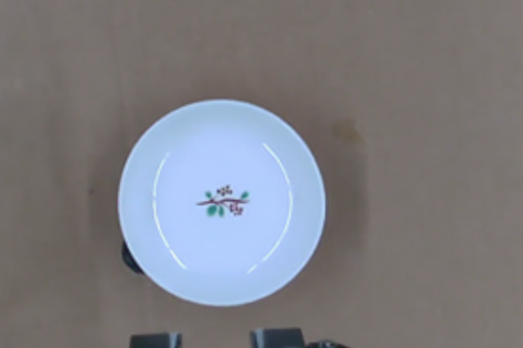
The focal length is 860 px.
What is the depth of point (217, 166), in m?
0.43
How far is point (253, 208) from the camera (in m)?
0.43
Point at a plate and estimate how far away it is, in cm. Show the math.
Position in the image: (221, 194)
Edge pixels: (118, 203), (324, 203)
Apparent span = 324 − 118 = 206 px
True span ≈ 10.3 cm
Distance = focal length × true span ÷ apparent span = 860 × 10.3 ÷ 206 = 43.0 cm
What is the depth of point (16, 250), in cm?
45.6
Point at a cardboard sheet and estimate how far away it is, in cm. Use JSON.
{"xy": [495, 48], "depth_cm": 43.2}
